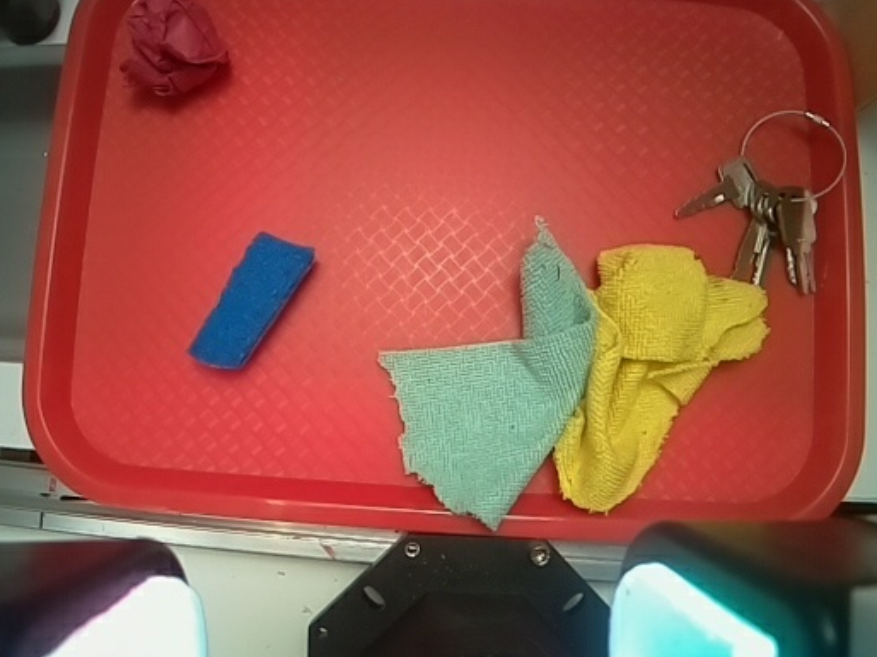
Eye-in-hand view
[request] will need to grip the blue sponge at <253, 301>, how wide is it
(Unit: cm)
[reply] 2.9 cm
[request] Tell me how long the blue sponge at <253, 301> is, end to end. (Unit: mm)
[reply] 69 mm
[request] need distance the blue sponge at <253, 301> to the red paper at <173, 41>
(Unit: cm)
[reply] 12.6 cm
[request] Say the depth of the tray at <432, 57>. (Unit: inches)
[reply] 11.2 in
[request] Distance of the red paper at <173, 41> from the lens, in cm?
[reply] 25.1 cm
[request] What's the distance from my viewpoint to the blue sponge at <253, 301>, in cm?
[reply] 25.9 cm
